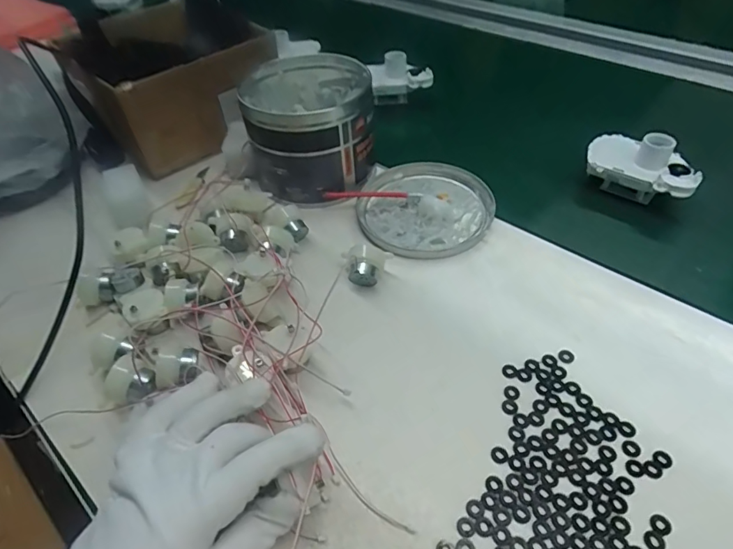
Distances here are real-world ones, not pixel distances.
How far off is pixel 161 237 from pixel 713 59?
0.76 metres

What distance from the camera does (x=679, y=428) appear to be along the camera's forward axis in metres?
0.30

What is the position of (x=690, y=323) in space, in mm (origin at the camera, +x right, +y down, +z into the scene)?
(246, 37, 359)

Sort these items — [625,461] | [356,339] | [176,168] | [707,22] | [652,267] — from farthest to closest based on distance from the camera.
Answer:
[707,22] > [176,168] > [652,267] > [356,339] > [625,461]

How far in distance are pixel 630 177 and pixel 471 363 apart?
252 millimetres

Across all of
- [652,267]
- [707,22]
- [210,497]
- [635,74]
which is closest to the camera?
[210,497]

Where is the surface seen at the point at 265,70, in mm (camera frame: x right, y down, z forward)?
(-103, -209, 483)

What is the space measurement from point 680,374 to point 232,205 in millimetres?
385

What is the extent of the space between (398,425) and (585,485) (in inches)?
4.65

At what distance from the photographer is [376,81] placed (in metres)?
0.63

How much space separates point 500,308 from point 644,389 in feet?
0.37

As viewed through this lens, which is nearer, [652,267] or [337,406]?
[337,406]

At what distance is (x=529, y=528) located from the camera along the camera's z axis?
0.882ft

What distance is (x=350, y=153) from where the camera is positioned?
0.45 meters

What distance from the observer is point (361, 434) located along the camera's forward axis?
0.32 meters

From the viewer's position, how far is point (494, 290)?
0.39m

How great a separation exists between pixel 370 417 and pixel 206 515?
0.404 feet

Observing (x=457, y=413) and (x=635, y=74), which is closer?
(x=457, y=413)

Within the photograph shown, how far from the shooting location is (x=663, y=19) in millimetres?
1054

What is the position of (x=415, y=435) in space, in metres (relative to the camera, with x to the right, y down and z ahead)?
(0.033, 0.107, 0.315)

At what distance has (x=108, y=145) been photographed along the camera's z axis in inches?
20.75

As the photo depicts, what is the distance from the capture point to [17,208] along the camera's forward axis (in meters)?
0.48
